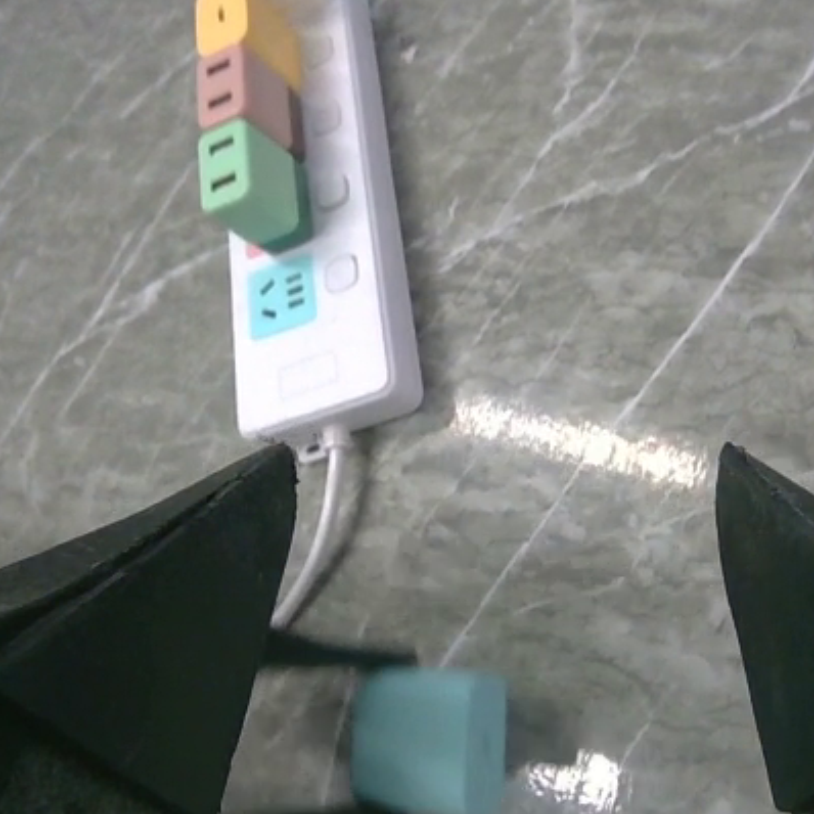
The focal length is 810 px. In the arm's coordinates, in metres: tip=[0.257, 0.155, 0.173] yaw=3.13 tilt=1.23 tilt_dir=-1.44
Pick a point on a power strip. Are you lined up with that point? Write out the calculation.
Power strip: pixel (324, 342)
Where the gripper would land if lowered vertically: (686, 555)
Error right in the image ≈ -0.141 m
Error up in the image ≈ 0.089 m
Image right, in the arm's axes = (cos(yaw), sin(yaw)) = (cos(3.13), sin(3.13)) = (-1.000, 0.012)
Image up, in the arm's axes = (-sin(yaw), cos(yaw)) = (-0.012, -1.000)
Move = error right × image right + error up × image up = -0.141 × (-1.000, 0.012) + 0.089 × (-0.012, -1.000) = (0.140, -0.091) m
Goal = tip + move = (0.257, 0.155) + (0.140, -0.091) = (0.397, 0.064) m
Distance to move = √(0.140² + (-0.091)²) = 0.167 m
Lined up (within 0.02 m)? 0.167 ≥ 0.02, so no
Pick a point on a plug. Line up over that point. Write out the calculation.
Plug: pixel (252, 178)
Where the gripper would land if lowered vertically: (686, 555)
Error right in the image ≈ -0.151 m
Error up in the image ≈ 0.145 m
Image right, in the arm's axes = (cos(yaw), sin(yaw)) = (cos(3.13), sin(3.13)) = (-1.000, 0.012)
Image up, in the arm's axes = (-sin(yaw), cos(yaw)) = (-0.012, -1.000)
Move = error right × image right + error up × image up = -0.151 × (-1.000, 0.012) + 0.145 × (-0.012, -1.000) = (0.149, -0.147) m
Goal = tip + move = (0.257, 0.155) + (0.149, -0.147) = (0.406, 0.008) m
Distance to move = √(0.149² + (-0.147)²) = 0.209 m
Already lined up (within 0.02 m)? 0.209 ≥ 0.02, so no
